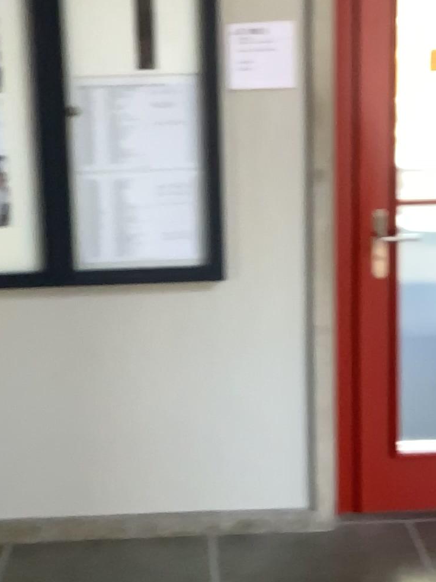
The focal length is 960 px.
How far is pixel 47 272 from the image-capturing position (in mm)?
3121

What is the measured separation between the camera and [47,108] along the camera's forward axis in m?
2.99

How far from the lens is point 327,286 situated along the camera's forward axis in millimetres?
3223

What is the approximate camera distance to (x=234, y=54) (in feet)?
9.69

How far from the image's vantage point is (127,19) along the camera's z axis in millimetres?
2928

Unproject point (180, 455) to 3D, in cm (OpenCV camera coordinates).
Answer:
(-13, 55, 331)

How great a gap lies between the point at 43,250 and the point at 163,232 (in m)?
0.39

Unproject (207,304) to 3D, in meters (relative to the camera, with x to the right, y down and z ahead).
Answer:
(-0.03, 0.04, 3.18)

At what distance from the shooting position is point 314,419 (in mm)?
3320

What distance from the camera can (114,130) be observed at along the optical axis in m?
3.01

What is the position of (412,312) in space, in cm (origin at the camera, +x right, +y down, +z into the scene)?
(66, 7, 327)

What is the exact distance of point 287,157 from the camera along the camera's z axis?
308cm

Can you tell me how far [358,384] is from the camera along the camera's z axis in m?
3.35

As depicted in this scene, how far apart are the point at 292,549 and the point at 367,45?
166 centimetres
